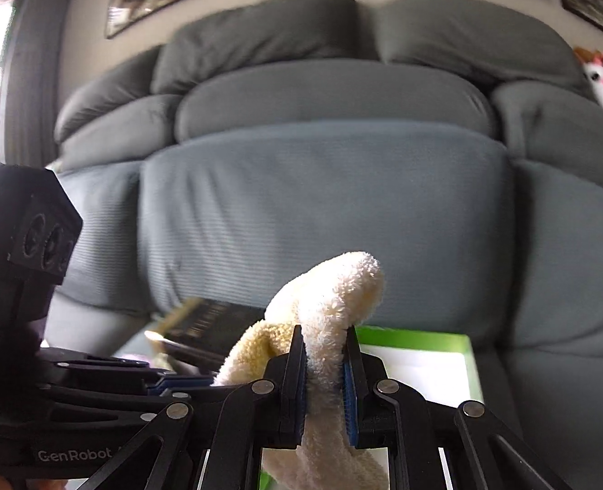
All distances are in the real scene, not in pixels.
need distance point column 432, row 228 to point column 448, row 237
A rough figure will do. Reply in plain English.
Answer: A straight line from point column 432, row 228 to point column 448, row 237 would be 1 inch long.
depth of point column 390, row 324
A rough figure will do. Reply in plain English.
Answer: Along the camera's viewing axis, point column 390, row 324 is 14 inches out.
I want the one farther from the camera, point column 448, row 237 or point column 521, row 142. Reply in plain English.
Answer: Of point column 448, row 237 and point column 521, row 142, the more remote from the camera is point column 521, row 142.
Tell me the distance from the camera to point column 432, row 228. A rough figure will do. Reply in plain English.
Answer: The distance from the camera to point column 432, row 228 is 13 inches.
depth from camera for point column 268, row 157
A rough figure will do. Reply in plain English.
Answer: Seen from the camera, point column 268, row 157 lies at a depth of 16 inches.
